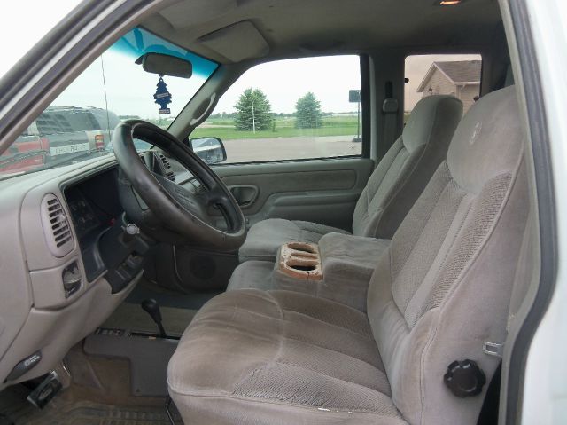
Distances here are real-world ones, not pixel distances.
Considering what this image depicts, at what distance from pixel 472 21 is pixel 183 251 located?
1.89 metres

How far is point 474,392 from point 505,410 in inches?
3.9

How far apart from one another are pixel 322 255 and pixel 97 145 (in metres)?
0.99

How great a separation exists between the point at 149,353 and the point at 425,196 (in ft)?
3.60

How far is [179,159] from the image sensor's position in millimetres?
1924

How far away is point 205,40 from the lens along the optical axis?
2541mm

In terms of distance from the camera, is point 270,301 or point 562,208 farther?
point 270,301

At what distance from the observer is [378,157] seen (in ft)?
11.0

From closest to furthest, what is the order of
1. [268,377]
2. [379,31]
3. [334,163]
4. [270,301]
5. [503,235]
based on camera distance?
[503,235]
[268,377]
[270,301]
[379,31]
[334,163]

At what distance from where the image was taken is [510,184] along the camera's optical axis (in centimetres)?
103

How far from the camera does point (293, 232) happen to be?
2650 mm

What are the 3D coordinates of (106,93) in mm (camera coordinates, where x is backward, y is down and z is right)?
(-2176, -493, -734)

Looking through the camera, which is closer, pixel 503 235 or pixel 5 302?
pixel 503 235

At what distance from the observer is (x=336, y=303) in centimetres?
175

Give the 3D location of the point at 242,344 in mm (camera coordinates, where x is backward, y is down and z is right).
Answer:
(-1367, 345, -108)

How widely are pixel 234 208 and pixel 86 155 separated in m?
0.59

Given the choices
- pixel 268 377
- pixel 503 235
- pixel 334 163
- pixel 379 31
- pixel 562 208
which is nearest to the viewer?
pixel 562 208

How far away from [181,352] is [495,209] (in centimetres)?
84

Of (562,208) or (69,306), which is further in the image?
(69,306)

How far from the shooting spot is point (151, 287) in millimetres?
2535

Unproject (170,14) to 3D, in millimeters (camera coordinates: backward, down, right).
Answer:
(-2051, -773, -442)

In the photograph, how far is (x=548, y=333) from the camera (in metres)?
0.85

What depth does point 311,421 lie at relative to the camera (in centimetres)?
111
